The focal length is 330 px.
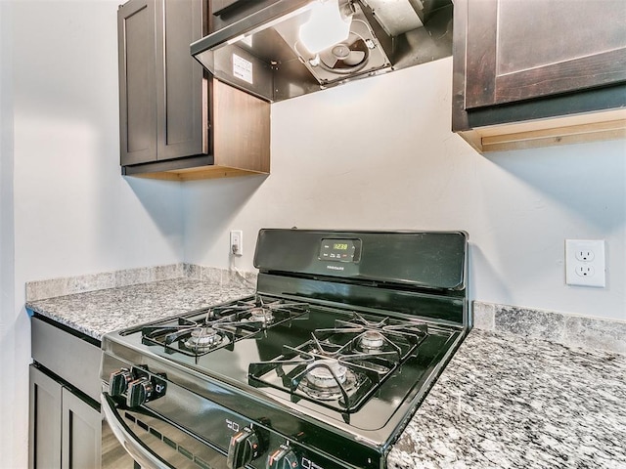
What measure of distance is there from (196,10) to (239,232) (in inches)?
34.8

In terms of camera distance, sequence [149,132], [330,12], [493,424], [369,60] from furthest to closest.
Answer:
[149,132]
[369,60]
[330,12]
[493,424]

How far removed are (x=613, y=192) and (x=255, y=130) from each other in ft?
3.87

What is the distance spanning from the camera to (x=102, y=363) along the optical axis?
35.9 inches

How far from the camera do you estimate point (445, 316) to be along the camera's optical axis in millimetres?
939

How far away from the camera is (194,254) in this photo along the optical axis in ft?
5.84

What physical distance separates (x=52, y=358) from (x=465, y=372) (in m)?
1.32

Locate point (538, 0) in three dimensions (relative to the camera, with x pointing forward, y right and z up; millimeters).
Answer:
(621, 419, 435)

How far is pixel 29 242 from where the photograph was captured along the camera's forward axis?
4.19 feet

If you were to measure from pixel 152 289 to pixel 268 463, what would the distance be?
120 centimetres

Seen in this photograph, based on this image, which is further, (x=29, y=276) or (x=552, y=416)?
(x=29, y=276)

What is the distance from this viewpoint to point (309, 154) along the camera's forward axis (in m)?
1.34

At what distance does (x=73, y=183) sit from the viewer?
4.58 ft

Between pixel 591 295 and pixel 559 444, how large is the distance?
1.76 feet

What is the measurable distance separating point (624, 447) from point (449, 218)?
0.67 m

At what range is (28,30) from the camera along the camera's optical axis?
49.6 inches

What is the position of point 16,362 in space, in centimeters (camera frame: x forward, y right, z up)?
(126, -112, -48)

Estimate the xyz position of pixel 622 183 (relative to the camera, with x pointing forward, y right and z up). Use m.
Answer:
(0.80, 0.74, 0.12)

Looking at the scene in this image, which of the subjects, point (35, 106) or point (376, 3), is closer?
point (376, 3)

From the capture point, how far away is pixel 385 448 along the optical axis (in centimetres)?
45

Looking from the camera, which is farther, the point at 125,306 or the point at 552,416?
the point at 125,306

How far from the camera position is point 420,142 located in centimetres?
108

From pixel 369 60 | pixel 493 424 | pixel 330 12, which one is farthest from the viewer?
pixel 369 60
